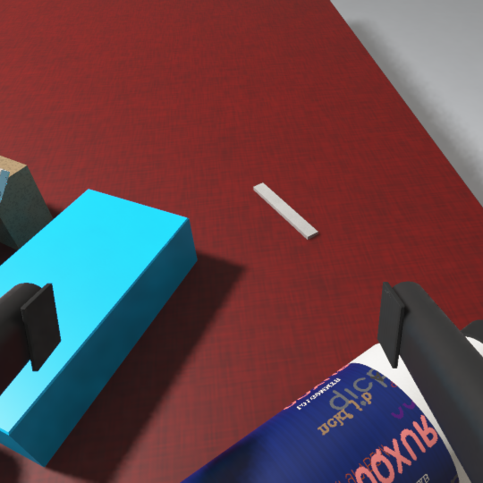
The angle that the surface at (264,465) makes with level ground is 22°.
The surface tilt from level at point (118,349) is 90°.
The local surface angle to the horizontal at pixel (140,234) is 0°.
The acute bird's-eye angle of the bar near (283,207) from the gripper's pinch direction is 57°.
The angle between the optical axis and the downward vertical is 45°.
